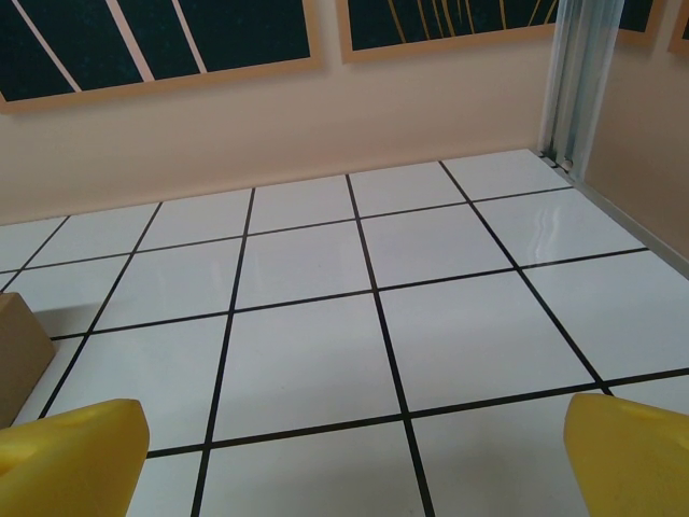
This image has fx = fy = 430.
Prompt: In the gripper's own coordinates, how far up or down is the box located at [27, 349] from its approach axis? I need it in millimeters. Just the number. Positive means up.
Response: -88

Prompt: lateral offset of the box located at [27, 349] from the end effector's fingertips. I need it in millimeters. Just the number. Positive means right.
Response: -194

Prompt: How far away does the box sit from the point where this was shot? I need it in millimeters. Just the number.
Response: 255

